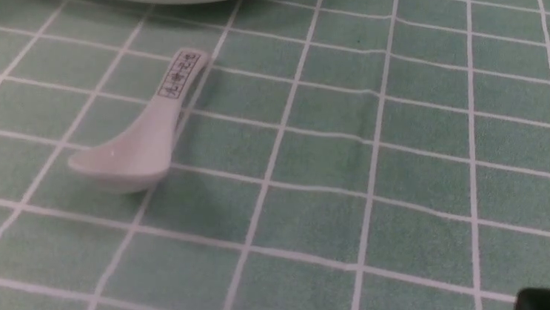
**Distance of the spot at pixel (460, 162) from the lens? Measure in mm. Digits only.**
326

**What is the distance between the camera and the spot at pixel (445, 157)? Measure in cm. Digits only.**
32.8

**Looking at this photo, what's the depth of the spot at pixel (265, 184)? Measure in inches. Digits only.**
12.2

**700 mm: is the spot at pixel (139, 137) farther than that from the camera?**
no

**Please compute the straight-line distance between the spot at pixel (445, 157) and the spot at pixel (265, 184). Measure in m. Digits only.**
0.092

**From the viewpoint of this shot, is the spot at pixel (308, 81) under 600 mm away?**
yes

